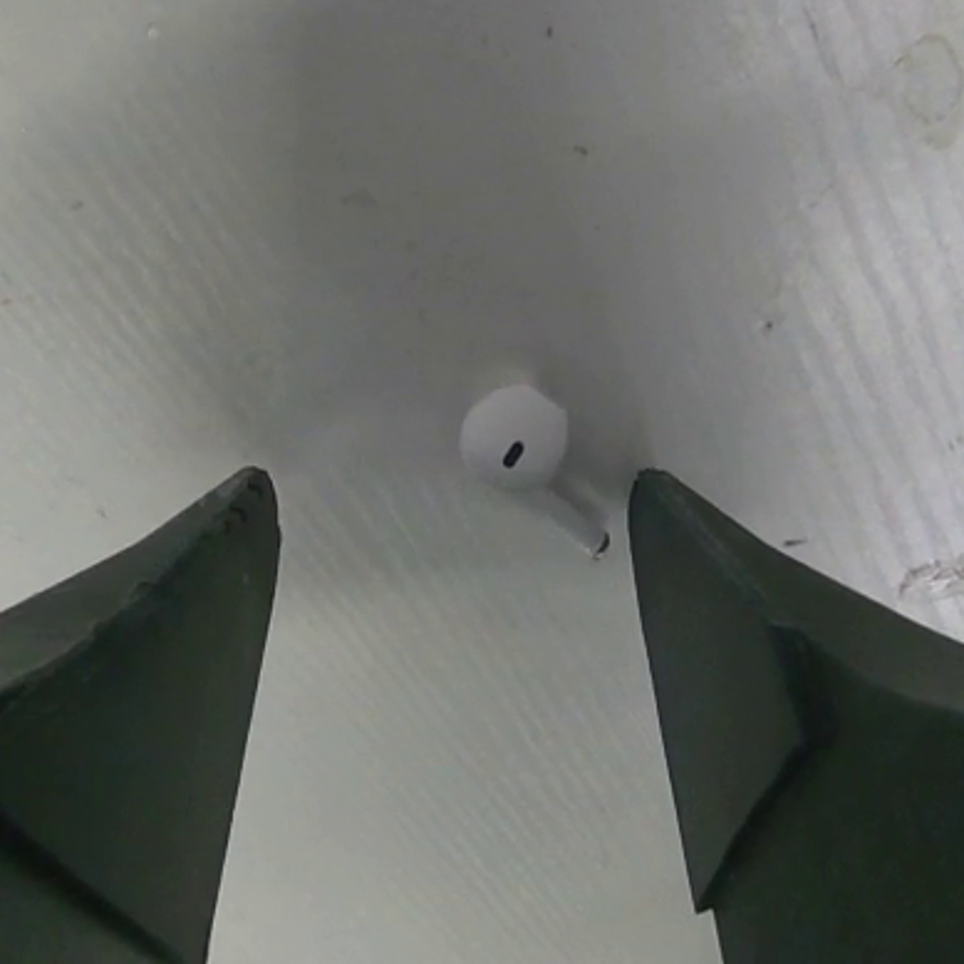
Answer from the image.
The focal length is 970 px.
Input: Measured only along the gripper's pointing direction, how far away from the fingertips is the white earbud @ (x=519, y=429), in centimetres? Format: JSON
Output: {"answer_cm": 0.8}
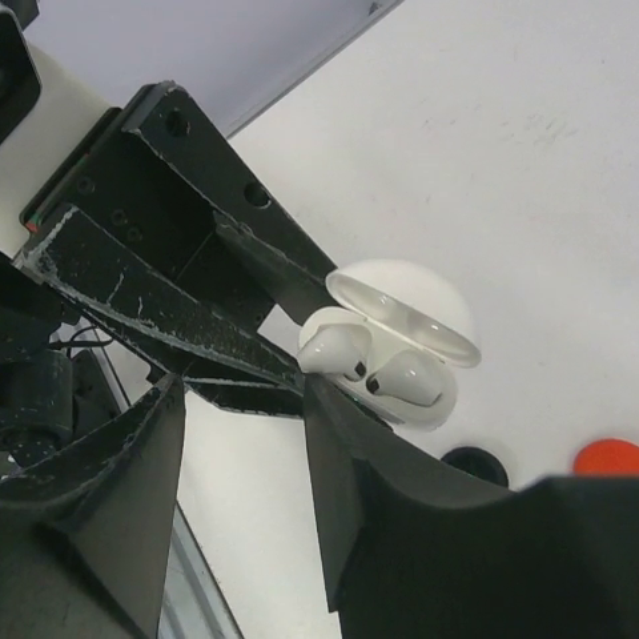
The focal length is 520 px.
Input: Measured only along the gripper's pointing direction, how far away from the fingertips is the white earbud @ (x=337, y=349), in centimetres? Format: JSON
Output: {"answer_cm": 0.6}
